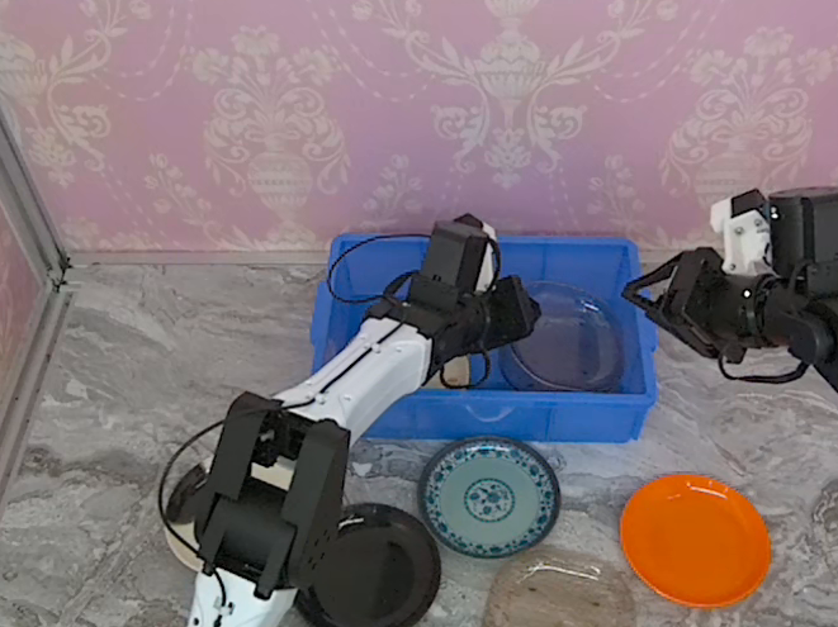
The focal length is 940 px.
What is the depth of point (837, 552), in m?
0.970
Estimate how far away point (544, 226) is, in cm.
123.5
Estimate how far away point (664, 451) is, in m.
1.049
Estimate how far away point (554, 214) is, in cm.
122.1
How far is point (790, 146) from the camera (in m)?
1.134
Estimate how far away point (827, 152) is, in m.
1.152
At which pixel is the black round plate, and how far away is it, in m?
(354, 570), 0.937 m
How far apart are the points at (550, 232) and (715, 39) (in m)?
0.330
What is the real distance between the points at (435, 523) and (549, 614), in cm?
14.9
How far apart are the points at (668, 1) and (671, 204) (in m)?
0.281
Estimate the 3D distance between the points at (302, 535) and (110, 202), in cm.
71.1
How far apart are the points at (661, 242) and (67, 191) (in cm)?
77.4
